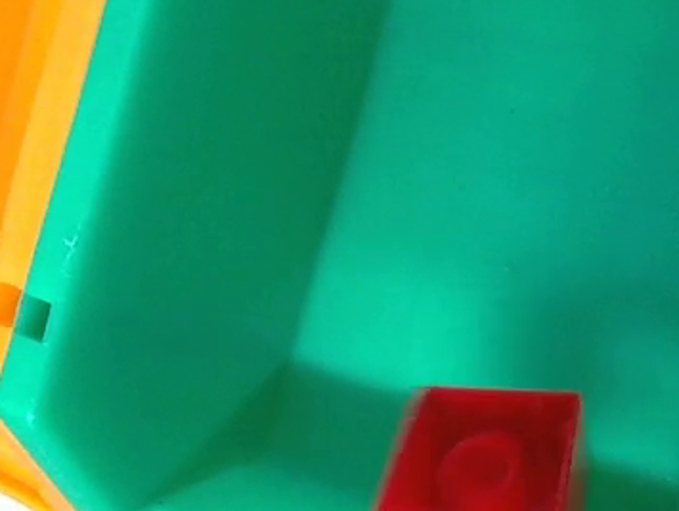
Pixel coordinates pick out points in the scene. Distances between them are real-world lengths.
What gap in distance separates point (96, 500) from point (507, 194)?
0.366 feet

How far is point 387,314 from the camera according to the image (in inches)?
7.31

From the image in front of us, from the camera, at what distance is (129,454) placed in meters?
0.148

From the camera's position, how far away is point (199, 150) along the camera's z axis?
0.148m

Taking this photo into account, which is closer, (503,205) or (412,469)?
(412,469)

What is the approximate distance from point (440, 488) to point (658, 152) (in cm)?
9.4

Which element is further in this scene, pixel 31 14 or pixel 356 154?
pixel 31 14

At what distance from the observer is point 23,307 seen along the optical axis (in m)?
0.133

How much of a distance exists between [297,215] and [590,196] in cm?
6.8

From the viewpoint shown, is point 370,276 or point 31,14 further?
point 31,14

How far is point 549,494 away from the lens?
0.115 m

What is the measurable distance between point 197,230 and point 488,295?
6.9 cm

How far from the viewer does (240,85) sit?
6.07 inches

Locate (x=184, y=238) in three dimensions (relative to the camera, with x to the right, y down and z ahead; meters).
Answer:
(-0.029, -0.003, 0.149)

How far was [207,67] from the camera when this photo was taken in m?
0.146

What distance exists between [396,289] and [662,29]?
86mm

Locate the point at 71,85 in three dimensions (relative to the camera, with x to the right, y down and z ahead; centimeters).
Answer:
(-4.5, -2.8, 13.5)

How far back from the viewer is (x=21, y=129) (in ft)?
0.820

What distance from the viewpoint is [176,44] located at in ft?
0.454

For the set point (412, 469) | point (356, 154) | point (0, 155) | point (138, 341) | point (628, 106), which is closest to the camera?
point (412, 469)

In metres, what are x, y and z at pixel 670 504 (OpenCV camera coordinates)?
(0.071, 0.053, 0.151)

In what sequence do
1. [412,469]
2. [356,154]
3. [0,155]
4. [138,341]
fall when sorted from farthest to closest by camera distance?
[0,155]
[356,154]
[138,341]
[412,469]

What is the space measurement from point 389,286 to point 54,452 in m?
0.086
